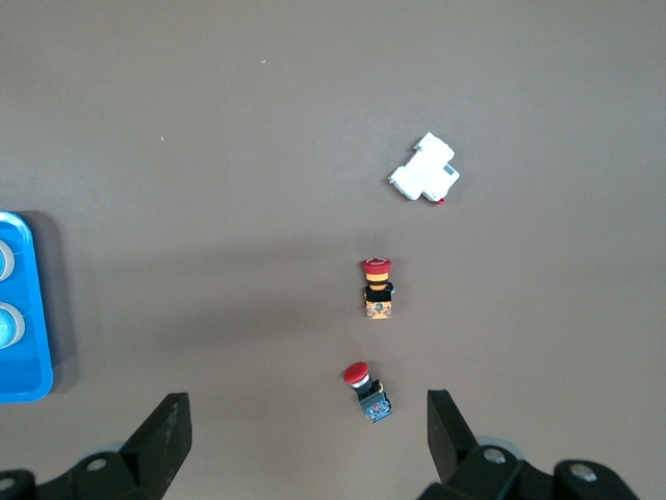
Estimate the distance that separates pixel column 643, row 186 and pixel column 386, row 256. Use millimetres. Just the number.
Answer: 358
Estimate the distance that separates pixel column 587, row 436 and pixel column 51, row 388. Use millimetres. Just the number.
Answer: 793
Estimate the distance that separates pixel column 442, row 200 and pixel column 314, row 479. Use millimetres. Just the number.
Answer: 452
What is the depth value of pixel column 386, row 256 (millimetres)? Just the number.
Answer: 553
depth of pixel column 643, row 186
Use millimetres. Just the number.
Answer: 537
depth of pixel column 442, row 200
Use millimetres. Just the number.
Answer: 526
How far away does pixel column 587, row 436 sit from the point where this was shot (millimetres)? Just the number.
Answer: 590
